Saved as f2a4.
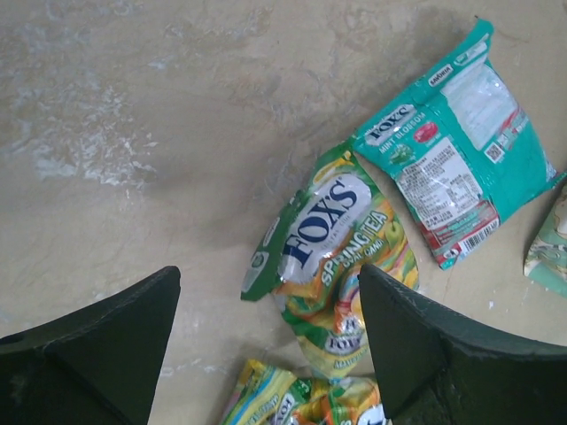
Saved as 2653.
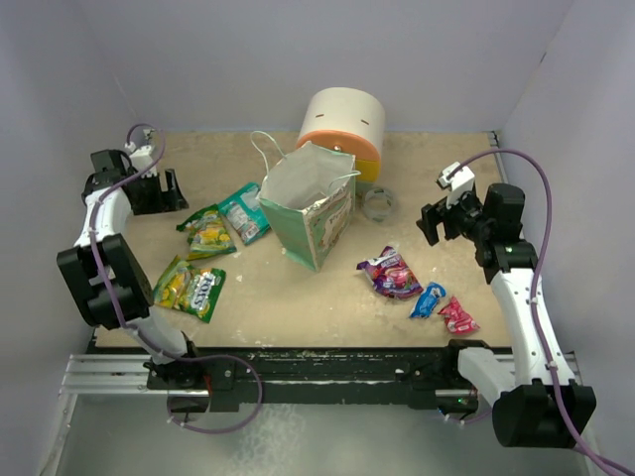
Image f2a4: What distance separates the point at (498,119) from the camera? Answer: 26.3 centimeters.
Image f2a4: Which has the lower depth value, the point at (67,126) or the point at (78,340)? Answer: The point at (78,340).
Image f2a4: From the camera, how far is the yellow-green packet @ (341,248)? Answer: 21.5 centimeters.
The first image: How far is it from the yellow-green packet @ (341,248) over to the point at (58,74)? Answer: 20.4 centimeters.
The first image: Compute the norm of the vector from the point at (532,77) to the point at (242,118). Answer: 26.5 centimeters.
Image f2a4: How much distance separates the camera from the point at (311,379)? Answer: 27.7 centimeters.
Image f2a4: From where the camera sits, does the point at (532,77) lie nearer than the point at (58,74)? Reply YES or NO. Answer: NO.
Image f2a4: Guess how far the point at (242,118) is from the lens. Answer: 24.2 centimeters.
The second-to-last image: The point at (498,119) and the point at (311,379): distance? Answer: 25.2 centimeters.
